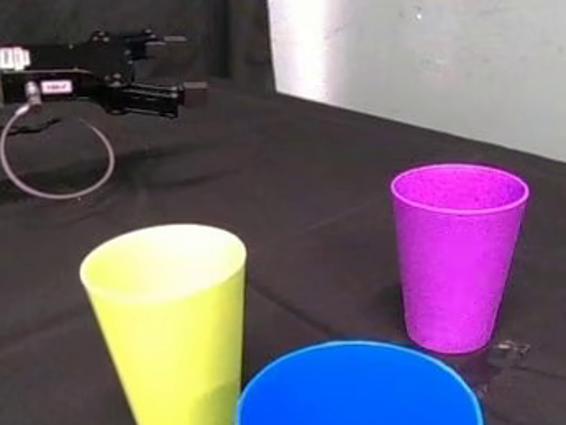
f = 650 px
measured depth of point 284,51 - 128.4 centimetres
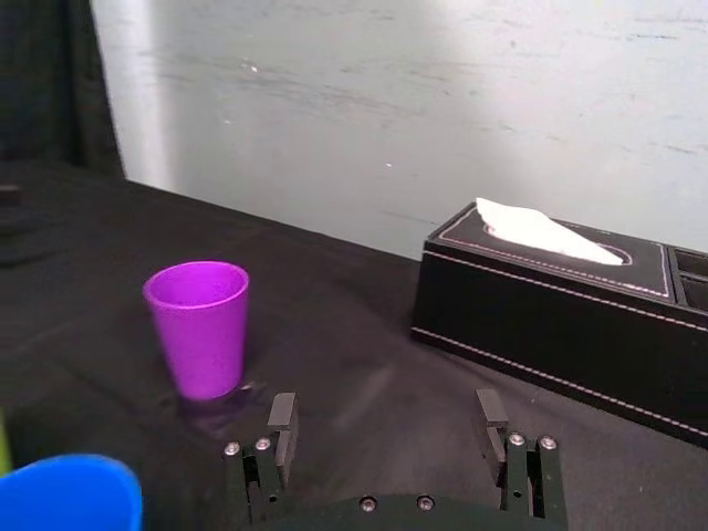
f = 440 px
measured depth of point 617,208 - 62.1 centimetres
